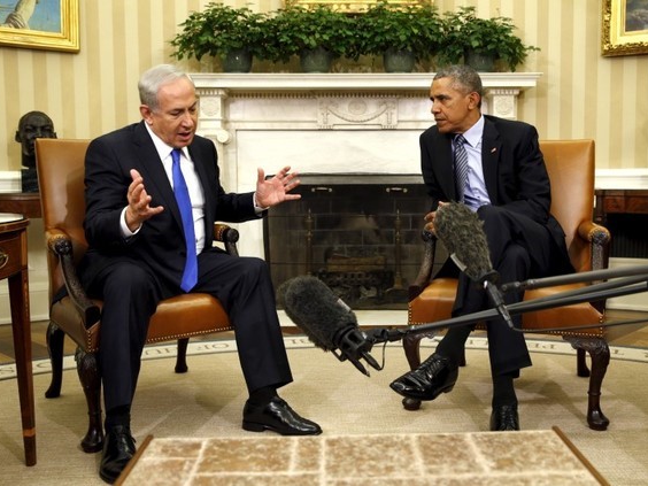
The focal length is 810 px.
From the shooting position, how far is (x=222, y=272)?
310 cm

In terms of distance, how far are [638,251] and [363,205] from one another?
193 cm

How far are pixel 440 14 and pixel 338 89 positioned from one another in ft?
3.15

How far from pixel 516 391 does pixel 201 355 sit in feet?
5.48

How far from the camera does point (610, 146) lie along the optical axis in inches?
220

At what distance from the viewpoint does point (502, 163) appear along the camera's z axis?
3.45 metres

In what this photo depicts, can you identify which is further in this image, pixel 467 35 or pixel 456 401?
pixel 467 35

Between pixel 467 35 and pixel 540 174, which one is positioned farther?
pixel 467 35

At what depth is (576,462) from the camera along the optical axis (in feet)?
4.51

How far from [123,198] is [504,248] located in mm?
1459

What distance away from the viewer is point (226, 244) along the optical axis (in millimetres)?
3526

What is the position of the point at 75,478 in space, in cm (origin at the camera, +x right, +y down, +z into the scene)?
(-80, 76, 262)

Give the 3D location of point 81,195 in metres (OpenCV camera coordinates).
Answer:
(-1.01, -0.20, 3.37)

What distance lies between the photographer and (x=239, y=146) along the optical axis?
224 inches

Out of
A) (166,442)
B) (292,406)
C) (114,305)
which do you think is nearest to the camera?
(166,442)

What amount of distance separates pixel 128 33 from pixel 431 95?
2960 millimetres

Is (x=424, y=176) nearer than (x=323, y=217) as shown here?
Yes

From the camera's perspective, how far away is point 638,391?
3.48m

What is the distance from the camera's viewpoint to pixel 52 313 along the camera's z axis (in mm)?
3213

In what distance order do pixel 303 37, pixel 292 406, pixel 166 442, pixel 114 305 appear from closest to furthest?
1. pixel 166 442
2. pixel 114 305
3. pixel 292 406
4. pixel 303 37

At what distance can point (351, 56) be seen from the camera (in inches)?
215

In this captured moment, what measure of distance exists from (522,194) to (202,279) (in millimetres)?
1387

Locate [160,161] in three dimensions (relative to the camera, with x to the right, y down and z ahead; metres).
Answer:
(-0.64, -0.32, 3.15)
